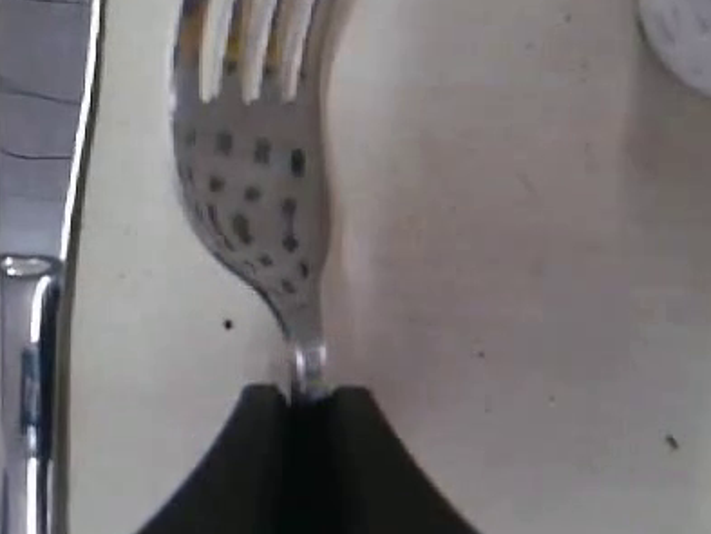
Input: Find the distance between the point at [131, 276] and the camera. Report lengths in m. Digits only.
Output: 0.137
Input: What's the spatial distance between the point at [695, 344] and the point at [527, 533]? Report lengths in m. Digits only.
Output: 0.037
Input: Depth estimate for the point at [140, 207], please. Report lengths in m. Digits only.
Output: 0.136
Input: How far into the scene is the point at [527, 533], counting from the camera? Report lengths in m. Digits only.
Output: 0.139
